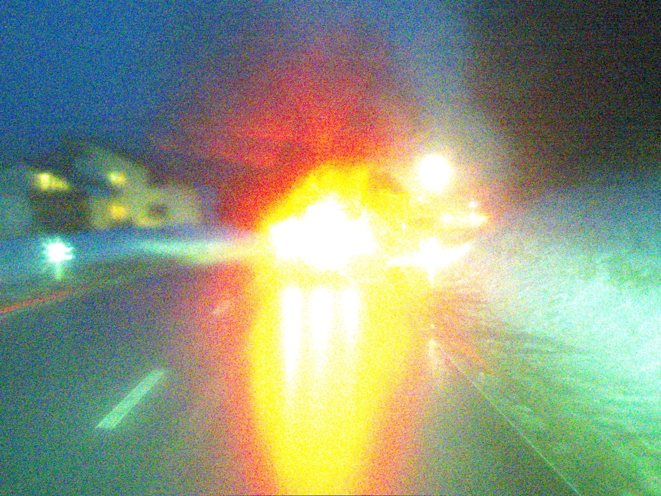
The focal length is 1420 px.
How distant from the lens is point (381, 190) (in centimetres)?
3121

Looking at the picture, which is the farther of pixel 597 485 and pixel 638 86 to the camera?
pixel 638 86

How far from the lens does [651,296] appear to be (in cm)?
1625

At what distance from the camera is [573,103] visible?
123ft

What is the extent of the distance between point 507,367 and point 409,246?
17.6 m

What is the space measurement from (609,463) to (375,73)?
23.2 metres

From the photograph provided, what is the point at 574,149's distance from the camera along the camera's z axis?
33551 millimetres

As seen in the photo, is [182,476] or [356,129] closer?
[182,476]

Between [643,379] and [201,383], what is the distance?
4057mm

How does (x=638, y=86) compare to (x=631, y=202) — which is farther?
(x=638, y=86)

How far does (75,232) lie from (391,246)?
688cm

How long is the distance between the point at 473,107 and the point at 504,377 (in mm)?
18039

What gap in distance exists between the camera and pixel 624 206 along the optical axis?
24.8 m

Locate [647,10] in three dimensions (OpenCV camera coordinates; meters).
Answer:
(6.91, -5.13, 30.83)

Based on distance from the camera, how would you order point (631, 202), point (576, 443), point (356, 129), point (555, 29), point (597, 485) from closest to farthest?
point (597, 485) → point (576, 443) → point (631, 202) → point (356, 129) → point (555, 29)

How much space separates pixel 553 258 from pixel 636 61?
5.95m

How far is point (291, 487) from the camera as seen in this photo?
8135 millimetres

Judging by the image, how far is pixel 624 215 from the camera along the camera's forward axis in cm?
2267

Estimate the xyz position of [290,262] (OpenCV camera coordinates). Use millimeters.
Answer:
(-922, 338, 32542)

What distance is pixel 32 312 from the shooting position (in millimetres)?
21956

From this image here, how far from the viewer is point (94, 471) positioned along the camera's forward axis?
8626 mm

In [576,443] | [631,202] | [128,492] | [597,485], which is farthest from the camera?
[631,202]

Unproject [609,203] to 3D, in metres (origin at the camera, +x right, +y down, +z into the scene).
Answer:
(5.32, -0.85, 27.02)
